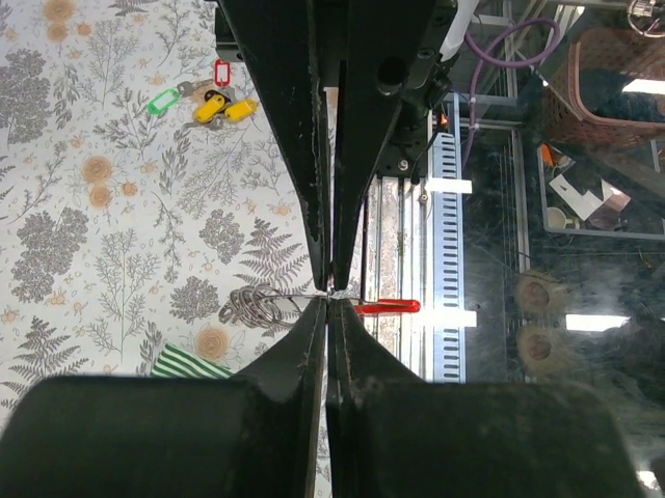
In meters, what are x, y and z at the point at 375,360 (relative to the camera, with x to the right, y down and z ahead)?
(0.008, 0.022, 0.085)

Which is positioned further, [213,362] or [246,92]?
[246,92]

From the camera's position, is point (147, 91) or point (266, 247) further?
point (147, 91)

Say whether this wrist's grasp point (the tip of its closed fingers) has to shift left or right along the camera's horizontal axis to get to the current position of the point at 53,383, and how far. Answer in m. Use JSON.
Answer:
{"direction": "left", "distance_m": 0.020}

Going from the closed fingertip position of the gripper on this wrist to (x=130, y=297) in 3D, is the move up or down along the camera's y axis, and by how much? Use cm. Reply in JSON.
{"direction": "down", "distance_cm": 3.5}

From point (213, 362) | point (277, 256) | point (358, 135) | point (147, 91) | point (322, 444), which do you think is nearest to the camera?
point (322, 444)

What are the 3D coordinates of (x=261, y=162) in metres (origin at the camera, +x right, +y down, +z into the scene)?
(-0.103, -0.128, 0.559)

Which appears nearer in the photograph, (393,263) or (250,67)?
(250,67)

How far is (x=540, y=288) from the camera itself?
0.532 metres

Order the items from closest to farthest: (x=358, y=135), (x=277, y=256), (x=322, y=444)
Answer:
1. (x=322, y=444)
2. (x=358, y=135)
3. (x=277, y=256)

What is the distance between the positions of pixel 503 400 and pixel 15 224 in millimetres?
657

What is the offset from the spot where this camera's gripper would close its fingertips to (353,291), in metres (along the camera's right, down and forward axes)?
(0.027, 0.028, 0.373)

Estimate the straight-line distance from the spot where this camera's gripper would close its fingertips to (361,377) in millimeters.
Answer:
74

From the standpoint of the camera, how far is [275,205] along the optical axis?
545 mm

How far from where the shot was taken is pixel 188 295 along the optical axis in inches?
20.09

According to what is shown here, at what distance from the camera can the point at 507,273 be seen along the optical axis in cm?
53.5

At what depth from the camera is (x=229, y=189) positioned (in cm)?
54.7

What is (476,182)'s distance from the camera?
566mm

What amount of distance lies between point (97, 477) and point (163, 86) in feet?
2.146

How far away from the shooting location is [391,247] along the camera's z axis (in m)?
0.537

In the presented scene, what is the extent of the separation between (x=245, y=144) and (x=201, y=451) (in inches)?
22.54

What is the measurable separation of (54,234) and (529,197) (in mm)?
643

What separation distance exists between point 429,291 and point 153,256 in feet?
1.183

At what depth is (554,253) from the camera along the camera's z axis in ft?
1.787

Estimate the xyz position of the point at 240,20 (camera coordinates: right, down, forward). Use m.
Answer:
(-0.021, -0.051, 0.087)

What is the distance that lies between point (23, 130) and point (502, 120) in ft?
2.239

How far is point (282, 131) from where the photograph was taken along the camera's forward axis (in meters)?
0.108
